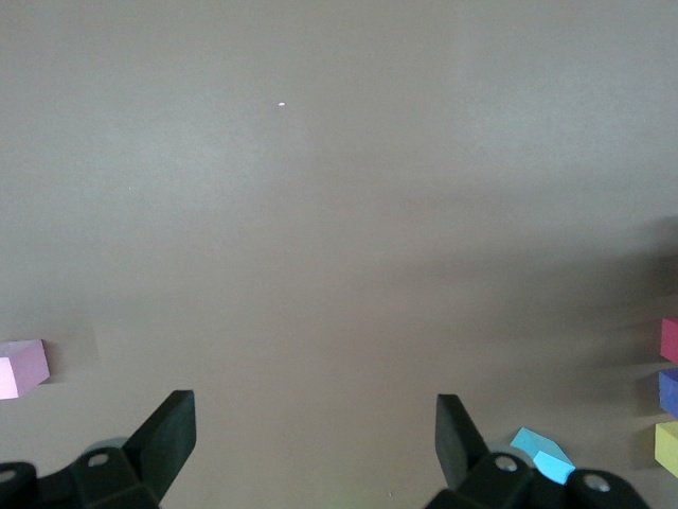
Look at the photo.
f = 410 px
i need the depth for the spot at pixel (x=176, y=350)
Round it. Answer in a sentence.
The estimated depth of the spot at pixel (x=176, y=350) from the camera is 60 cm.

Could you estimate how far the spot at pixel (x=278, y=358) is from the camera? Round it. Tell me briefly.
The depth of the spot at pixel (x=278, y=358) is 61 cm.

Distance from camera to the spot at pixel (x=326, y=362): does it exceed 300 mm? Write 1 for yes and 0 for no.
1

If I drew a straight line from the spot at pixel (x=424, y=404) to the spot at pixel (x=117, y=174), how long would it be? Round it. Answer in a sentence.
The straight-line distance between the spot at pixel (x=424, y=404) and the spot at pixel (x=117, y=174) is 55 cm.

